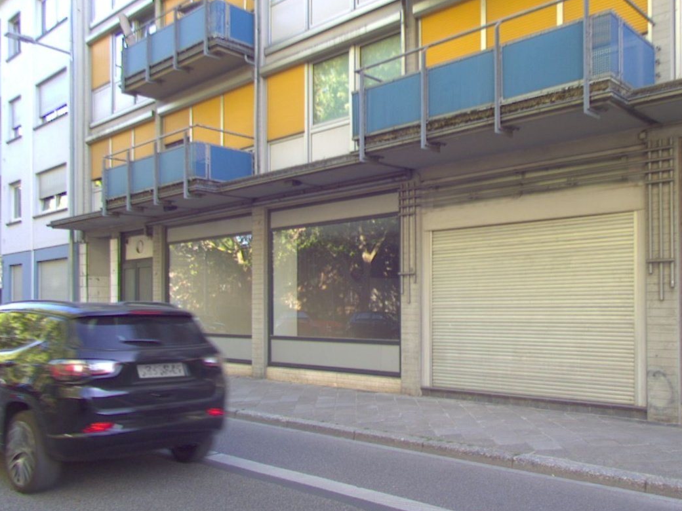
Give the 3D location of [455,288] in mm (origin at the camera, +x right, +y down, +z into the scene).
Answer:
(1759, 491, 9916)

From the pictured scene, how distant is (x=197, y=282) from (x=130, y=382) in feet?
40.1

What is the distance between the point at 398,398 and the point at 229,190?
500cm

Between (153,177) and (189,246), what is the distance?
3.24 metres

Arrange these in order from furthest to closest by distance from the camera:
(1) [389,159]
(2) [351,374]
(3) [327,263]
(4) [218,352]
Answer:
(3) [327,263]
(2) [351,374]
(1) [389,159]
(4) [218,352]

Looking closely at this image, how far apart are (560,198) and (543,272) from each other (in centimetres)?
100

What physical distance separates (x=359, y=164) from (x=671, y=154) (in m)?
4.42

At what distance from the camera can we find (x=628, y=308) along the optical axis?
8.01m

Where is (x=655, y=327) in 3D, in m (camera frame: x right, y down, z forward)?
(3.82, 0.85, 7.67)

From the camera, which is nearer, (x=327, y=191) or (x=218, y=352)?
(x=218, y=352)

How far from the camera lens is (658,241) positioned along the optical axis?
7.71 meters

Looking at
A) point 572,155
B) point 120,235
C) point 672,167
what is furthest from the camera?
point 120,235

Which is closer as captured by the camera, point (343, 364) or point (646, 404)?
point (646, 404)

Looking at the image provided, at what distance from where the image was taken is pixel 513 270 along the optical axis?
9256 millimetres

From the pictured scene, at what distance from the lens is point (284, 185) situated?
11.9m

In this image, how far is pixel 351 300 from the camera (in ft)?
67.4

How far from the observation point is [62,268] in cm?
2049

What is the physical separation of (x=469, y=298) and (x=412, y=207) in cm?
174

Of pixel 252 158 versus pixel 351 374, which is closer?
pixel 351 374

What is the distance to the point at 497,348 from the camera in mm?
9364

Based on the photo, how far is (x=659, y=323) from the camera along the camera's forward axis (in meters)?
7.65

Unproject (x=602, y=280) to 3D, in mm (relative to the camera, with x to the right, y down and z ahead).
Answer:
(3413, 319, 8307)

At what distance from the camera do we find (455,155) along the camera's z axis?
31.2 feet
